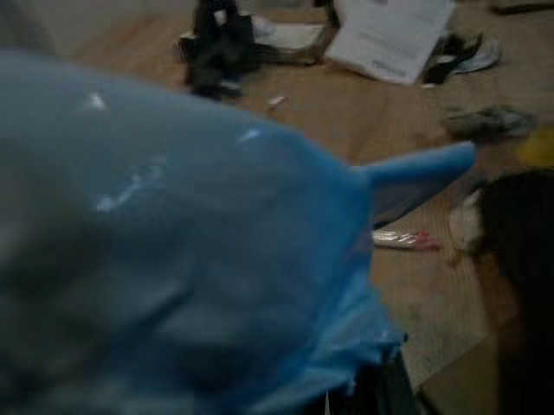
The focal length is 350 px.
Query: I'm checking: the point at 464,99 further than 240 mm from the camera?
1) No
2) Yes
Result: 2
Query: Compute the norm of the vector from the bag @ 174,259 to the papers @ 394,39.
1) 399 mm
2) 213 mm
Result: 1
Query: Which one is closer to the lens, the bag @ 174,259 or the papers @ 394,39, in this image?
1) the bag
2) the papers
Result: 1
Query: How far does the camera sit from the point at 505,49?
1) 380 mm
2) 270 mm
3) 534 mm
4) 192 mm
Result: 1
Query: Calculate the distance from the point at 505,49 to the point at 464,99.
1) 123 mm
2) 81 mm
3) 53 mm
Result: 1
